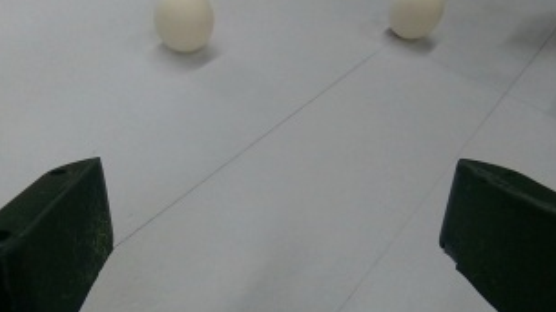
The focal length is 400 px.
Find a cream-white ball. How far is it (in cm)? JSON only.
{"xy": [177, 20], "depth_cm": 24.9}
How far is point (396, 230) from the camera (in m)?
0.195
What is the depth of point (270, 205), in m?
0.197
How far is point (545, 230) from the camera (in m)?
0.070
